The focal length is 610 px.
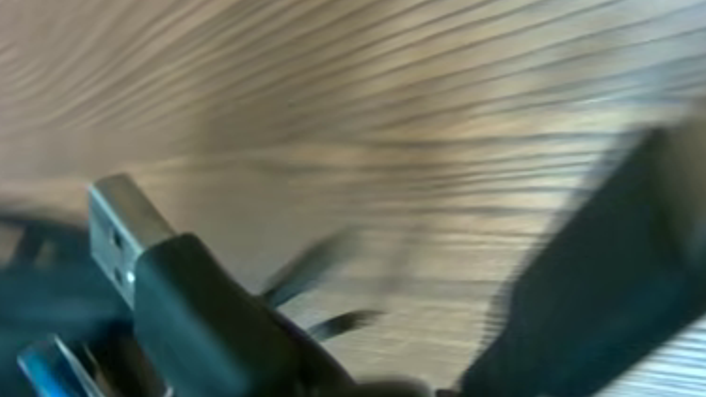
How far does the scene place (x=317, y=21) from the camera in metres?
0.273

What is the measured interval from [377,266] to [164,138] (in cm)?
15.0

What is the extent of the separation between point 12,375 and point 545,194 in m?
0.184

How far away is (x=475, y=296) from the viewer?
271 mm

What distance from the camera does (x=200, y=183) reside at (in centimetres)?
35.3

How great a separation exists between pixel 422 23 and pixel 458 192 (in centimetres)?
7.2

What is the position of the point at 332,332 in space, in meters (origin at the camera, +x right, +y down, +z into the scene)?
(-0.010, 0.072, 0.332)

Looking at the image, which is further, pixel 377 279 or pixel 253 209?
pixel 253 209

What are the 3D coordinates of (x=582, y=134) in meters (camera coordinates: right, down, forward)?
(0.086, -0.024, 0.221)

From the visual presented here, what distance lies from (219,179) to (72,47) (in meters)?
0.130

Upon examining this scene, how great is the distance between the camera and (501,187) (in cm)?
24.7

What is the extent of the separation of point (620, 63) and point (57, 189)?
1.259 ft

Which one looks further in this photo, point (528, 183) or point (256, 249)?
point (256, 249)

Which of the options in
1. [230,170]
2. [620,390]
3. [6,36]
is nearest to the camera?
[620,390]

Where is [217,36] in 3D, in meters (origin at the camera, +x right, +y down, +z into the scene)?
(-0.067, -0.081, 0.310)

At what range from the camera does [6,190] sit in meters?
0.485

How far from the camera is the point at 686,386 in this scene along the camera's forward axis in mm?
228

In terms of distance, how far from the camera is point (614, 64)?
20.7 centimetres

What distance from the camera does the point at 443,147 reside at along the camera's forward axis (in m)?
0.256

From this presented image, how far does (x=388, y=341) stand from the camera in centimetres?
31.1

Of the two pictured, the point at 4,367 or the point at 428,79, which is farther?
the point at 428,79

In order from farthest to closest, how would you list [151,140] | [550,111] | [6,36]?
1. [6,36]
2. [151,140]
3. [550,111]

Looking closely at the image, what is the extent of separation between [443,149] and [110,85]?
0.717 feet
